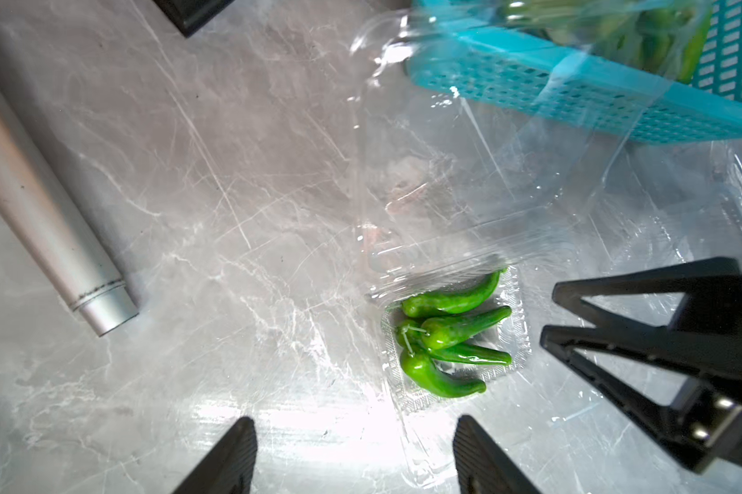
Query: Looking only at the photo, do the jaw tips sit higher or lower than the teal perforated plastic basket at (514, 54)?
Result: Lower.
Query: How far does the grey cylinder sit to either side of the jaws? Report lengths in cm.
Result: Left: 18.6 centimeters.
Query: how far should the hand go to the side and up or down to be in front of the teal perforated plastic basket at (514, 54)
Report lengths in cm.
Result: Right: 8.1 centimeters and up: 10.9 centimeters.
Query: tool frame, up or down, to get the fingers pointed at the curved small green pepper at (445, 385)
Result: Down.
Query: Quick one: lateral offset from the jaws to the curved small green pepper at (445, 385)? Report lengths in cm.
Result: Right: 7.0 centimeters.
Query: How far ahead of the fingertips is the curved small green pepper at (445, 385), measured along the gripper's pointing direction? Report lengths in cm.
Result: 11.1 centimeters.
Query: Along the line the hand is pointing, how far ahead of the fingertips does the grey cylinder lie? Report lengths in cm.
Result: 10.8 centimeters.
